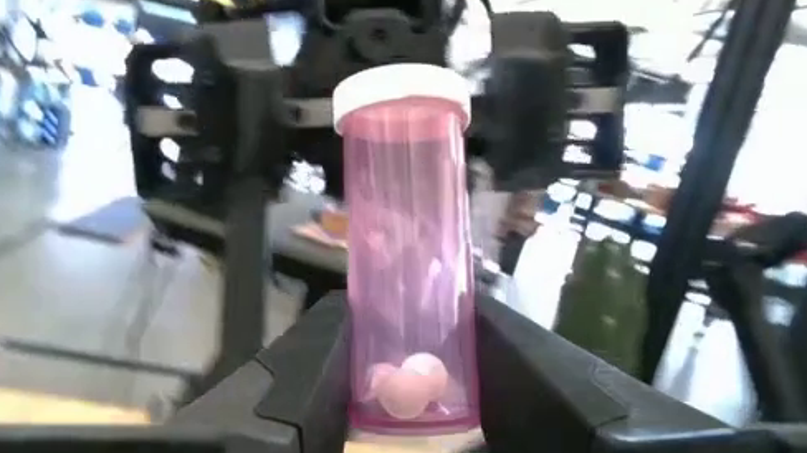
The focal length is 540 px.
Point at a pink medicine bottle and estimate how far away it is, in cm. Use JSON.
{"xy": [402, 101], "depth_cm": 9.9}
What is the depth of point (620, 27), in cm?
19.1
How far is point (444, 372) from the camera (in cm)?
9.3
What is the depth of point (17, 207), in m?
3.83
